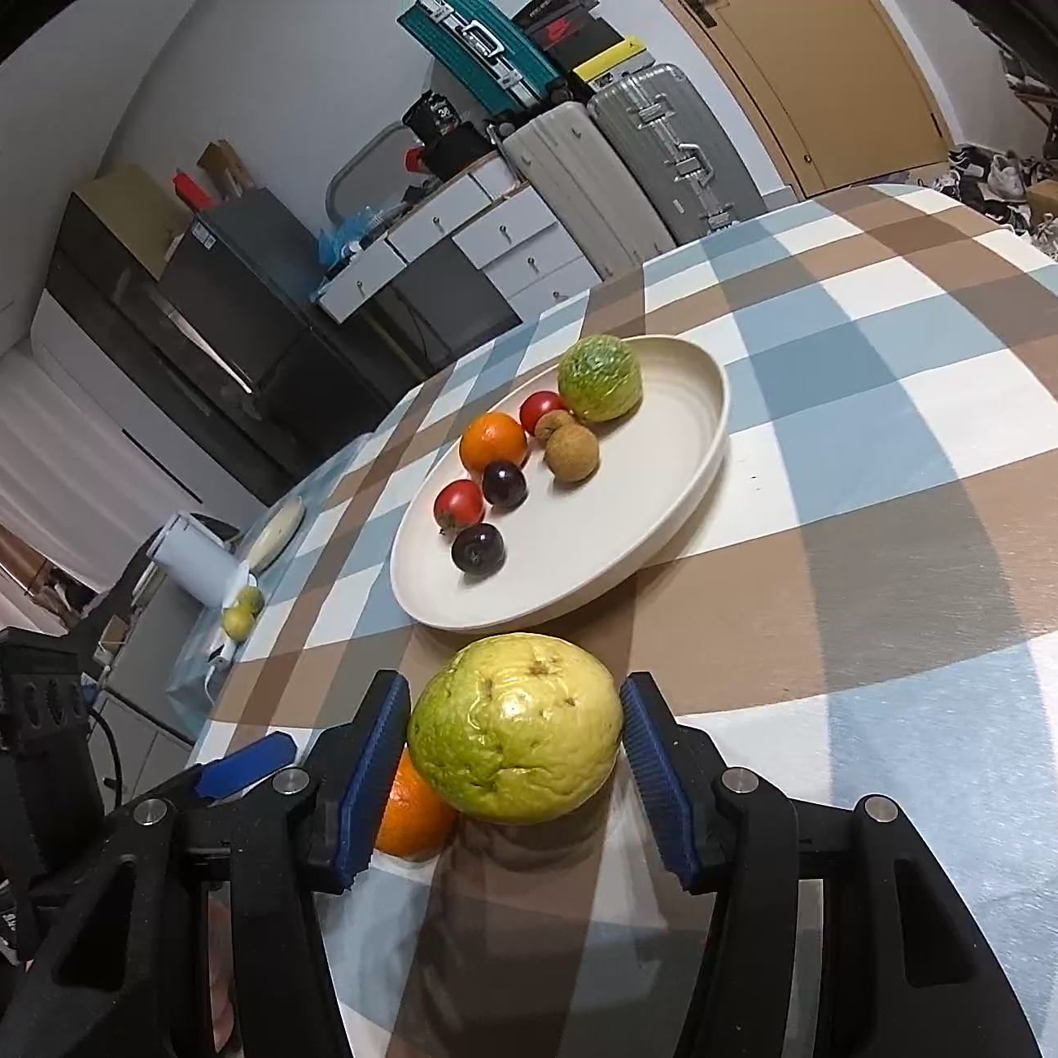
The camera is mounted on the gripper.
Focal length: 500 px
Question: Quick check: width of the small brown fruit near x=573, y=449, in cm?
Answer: 2.7

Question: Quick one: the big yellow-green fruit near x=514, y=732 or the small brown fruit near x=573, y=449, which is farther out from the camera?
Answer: small brown fruit

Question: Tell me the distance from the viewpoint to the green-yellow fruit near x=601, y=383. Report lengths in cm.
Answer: 23.9

